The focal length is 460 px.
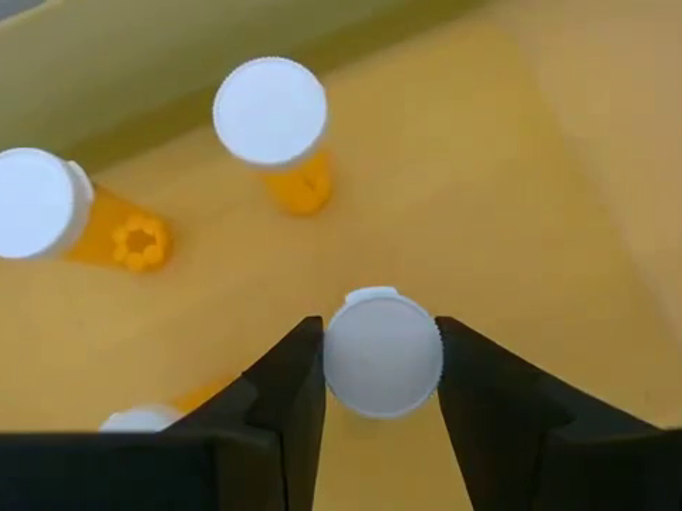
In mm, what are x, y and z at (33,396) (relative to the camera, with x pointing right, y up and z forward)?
(-107, -49, 158)

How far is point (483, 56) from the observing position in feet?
0.55

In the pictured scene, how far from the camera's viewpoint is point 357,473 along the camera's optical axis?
15.2cm

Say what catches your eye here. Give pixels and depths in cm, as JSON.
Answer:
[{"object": "round white cap", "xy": [380, 352], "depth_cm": 9.5}]

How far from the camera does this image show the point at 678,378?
151mm

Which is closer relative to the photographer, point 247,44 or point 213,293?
point 247,44

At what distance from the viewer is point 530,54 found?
166 mm

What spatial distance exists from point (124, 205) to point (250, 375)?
0.10 m

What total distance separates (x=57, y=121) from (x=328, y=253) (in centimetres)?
9.3

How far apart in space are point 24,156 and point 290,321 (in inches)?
3.53

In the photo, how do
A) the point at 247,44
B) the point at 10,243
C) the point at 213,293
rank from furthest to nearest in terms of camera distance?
the point at 213,293
the point at 247,44
the point at 10,243

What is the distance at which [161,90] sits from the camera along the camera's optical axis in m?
0.14

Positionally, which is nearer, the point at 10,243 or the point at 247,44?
the point at 10,243

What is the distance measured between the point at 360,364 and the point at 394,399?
10 mm

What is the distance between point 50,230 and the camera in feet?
0.33

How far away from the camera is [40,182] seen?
0.10m

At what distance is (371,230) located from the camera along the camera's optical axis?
161 millimetres

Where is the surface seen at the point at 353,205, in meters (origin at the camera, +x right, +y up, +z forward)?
(0.004, 0.018, 0.162)
